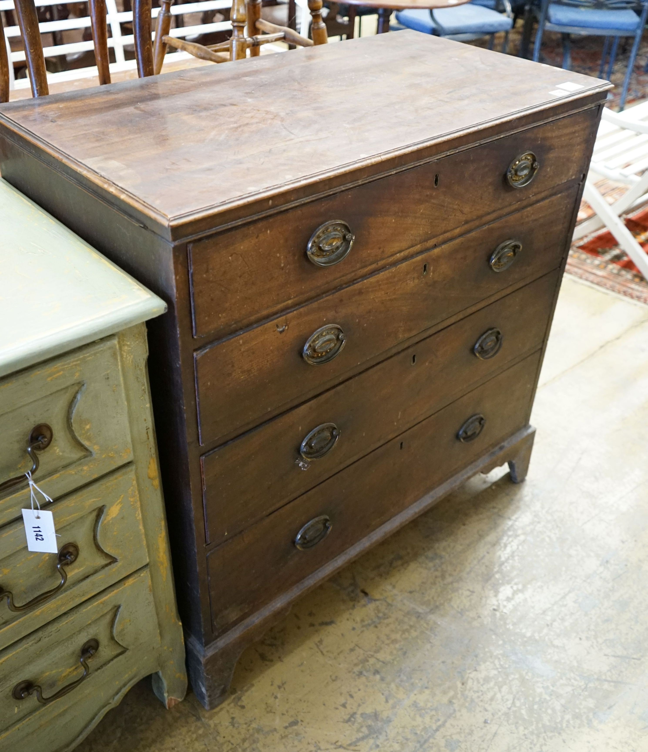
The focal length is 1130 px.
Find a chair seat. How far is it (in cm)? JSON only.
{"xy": [456, 19], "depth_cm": 456.6}
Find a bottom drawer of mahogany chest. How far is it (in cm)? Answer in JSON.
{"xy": [363, 495], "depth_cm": 200.3}
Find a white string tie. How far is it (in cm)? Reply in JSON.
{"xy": [34, 495], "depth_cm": 147.7}
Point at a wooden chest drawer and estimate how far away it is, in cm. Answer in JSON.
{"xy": [372, 221], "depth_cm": 164.5}
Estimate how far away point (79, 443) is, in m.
1.494
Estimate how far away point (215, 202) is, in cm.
144.7
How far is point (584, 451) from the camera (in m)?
2.550
